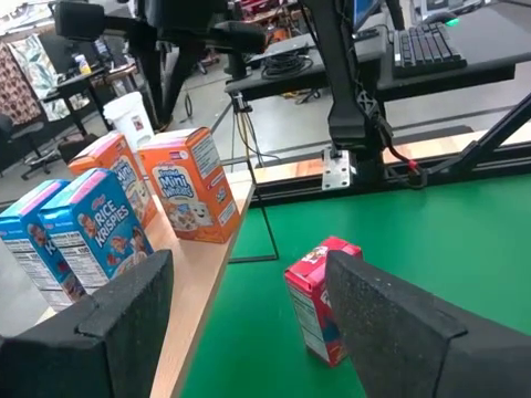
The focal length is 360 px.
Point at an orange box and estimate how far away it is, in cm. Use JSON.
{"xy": [178, 155], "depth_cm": 35.6}
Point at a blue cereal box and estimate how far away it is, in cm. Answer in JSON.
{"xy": [93, 226], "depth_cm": 31.9}
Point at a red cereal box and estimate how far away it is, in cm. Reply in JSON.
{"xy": [304, 275], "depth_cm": 34.7}
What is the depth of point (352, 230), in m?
0.577
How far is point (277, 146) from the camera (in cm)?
312.7
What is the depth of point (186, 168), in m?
0.360
